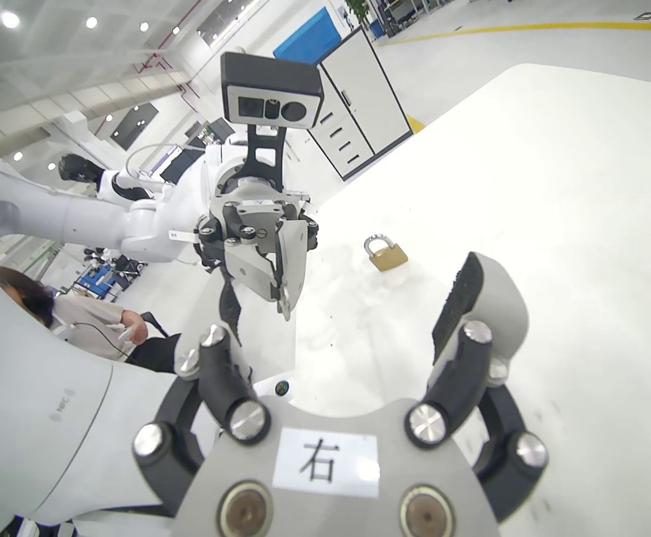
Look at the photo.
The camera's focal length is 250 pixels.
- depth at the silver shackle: 32.5cm.
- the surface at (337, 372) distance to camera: 29.6cm.
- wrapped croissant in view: No.
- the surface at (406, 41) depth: 434.5cm.
